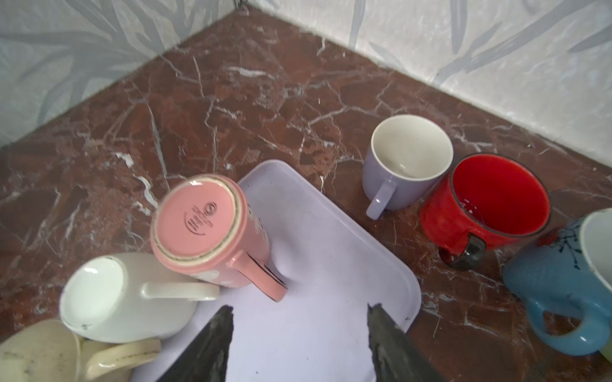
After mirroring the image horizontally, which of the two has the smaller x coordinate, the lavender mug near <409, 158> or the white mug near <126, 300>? The lavender mug.
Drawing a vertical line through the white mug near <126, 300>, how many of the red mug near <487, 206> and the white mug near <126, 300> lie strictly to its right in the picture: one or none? One.
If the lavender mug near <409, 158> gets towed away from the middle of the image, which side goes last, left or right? Left.
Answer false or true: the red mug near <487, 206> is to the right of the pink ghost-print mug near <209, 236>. True.
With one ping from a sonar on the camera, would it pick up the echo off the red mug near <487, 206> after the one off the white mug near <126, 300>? Yes.
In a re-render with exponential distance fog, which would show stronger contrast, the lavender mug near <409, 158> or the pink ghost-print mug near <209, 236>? The pink ghost-print mug.
